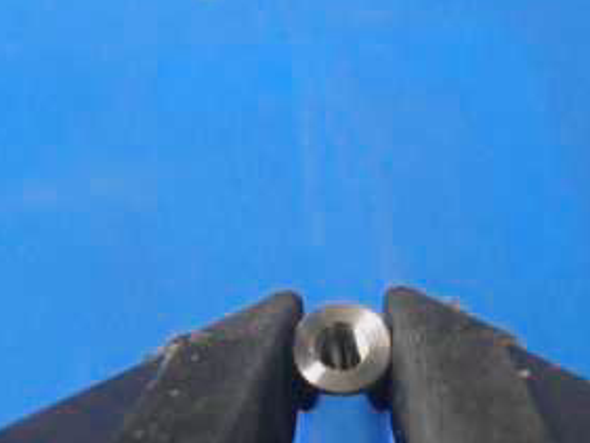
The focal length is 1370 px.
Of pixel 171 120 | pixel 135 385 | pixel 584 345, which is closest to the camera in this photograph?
pixel 135 385

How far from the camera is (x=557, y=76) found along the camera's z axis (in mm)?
312

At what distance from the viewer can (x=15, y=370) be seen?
26.9 cm

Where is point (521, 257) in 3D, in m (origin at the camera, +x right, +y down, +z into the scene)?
(0.048, 0.007, 0.285)

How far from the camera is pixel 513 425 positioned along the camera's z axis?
10.8 centimetres

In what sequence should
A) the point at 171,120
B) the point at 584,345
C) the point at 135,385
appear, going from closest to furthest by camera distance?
the point at 135,385, the point at 584,345, the point at 171,120

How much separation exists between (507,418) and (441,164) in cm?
19.1

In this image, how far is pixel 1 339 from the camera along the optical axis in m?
0.273

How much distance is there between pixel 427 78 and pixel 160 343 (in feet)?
0.292

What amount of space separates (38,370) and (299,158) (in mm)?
73

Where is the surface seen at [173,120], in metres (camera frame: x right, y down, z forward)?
(-0.027, -0.022, 0.304)

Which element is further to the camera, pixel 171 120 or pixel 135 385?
pixel 171 120

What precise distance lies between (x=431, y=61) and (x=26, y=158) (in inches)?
3.69

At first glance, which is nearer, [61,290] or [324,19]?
[61,290]

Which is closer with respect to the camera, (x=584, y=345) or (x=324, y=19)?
(x=584, y=345)

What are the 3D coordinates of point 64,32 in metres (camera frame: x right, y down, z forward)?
(-0.053, -0.043, 0.318)

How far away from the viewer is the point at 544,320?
0.907ft

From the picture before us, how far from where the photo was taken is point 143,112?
1.000 ft

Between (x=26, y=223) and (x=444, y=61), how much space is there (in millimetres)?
101

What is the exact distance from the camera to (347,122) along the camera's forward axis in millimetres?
304

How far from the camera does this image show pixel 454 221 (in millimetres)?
289

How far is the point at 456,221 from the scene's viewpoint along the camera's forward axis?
11.40 inches

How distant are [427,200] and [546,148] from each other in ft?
0.101
